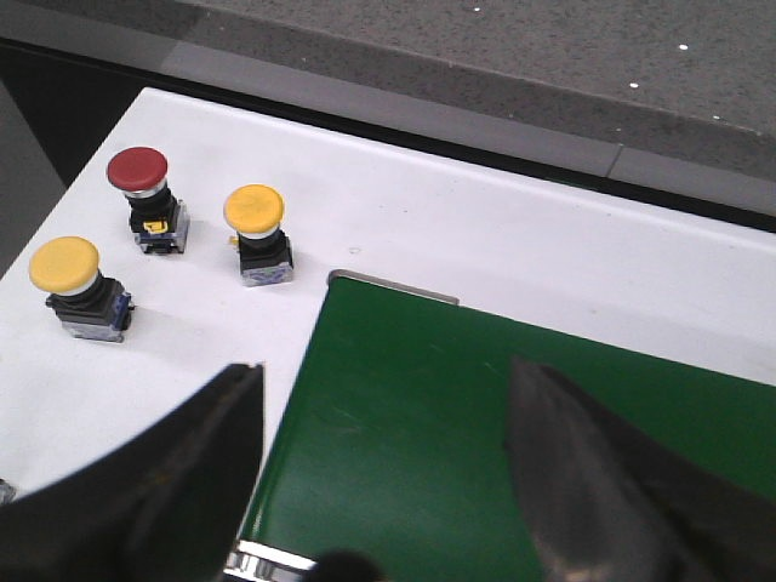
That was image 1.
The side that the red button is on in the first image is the left.
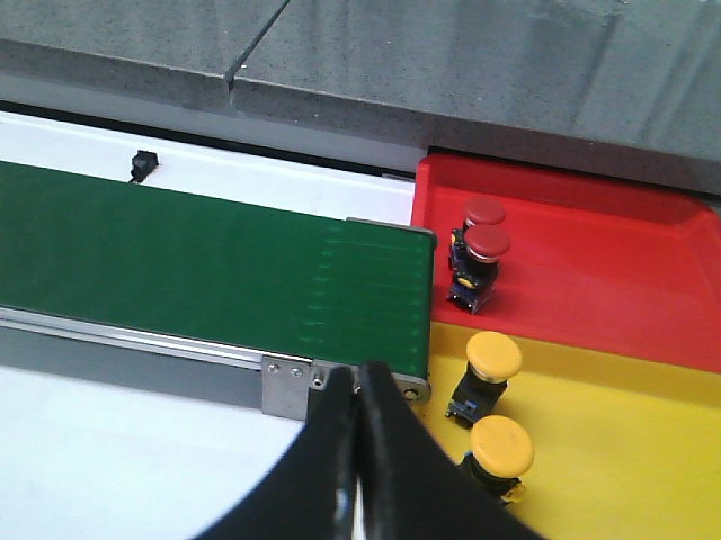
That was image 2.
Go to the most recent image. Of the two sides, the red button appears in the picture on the right.
